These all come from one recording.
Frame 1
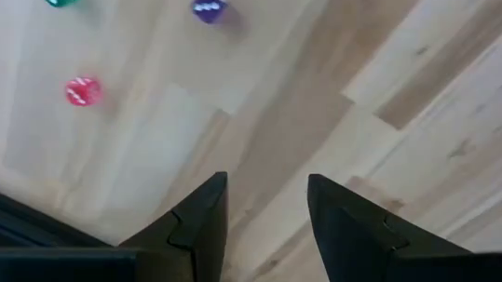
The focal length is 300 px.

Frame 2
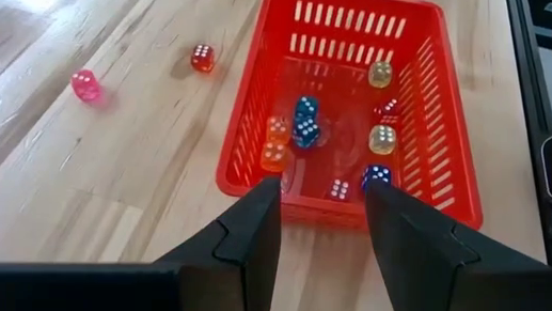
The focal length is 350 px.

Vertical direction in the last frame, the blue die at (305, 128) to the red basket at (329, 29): up.
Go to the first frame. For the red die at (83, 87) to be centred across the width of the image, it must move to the right.
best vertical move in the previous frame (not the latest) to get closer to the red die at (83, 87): up
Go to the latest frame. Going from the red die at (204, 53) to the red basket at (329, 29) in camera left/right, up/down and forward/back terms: 9cm right, 2cm up and 0cm forward.
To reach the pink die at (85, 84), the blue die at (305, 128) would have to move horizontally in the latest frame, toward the left.
